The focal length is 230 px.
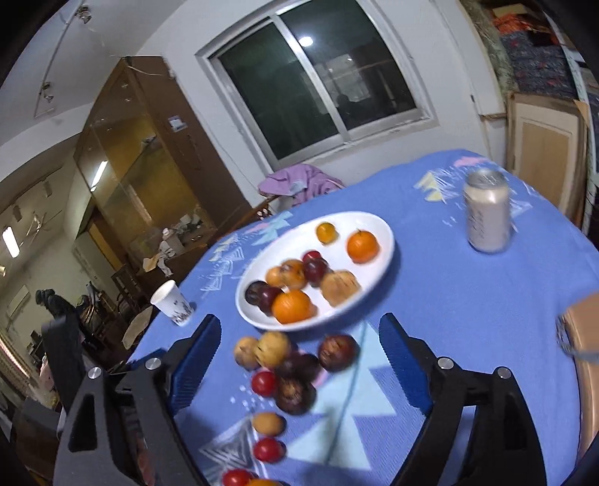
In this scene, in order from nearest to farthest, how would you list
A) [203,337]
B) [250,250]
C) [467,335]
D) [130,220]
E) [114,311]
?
[203,337]
[467,335]
[250,250]
[130,220]
[114,311]

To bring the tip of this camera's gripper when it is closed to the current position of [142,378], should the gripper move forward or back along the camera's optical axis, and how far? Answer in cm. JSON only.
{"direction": "back", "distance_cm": 7.2}

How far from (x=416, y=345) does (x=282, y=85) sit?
1.64 metres

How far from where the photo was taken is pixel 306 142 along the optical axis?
4.769 ft

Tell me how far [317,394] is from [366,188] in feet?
1.56

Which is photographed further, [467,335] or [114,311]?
[114,311]

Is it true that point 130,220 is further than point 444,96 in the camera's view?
Yes

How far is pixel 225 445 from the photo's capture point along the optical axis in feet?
0.59

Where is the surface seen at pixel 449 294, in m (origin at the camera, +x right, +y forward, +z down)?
(0.166, 0.216, 0.044)

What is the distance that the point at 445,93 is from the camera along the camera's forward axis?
87.7 centimetres

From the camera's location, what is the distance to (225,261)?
0.61m

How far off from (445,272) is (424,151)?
123.4 cm

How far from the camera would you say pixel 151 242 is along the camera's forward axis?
5.404ft

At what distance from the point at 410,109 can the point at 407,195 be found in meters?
1.15

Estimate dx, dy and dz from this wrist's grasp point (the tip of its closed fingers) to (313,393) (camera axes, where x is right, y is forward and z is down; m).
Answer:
(0.012, 0.070, 0.101)

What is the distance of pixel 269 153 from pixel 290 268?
1.42 m

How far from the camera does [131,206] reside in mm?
1422

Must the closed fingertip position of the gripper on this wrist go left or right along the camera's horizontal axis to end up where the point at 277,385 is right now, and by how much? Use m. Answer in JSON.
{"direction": "left", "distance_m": 0.025}

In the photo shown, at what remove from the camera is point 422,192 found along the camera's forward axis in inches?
15.69

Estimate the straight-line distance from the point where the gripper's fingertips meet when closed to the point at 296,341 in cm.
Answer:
16.3

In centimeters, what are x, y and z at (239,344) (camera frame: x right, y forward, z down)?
(-7.8, 27.1, 11.5)

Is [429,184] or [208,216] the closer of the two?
[429,184]

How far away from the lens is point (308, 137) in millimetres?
1424

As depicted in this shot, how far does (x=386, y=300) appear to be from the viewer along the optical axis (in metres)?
0.26

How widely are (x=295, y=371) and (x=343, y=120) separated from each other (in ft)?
4.82

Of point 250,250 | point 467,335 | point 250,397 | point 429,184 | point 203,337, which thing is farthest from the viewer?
point 250,250

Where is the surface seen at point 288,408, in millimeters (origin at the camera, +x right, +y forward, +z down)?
(-12, 185, 147)
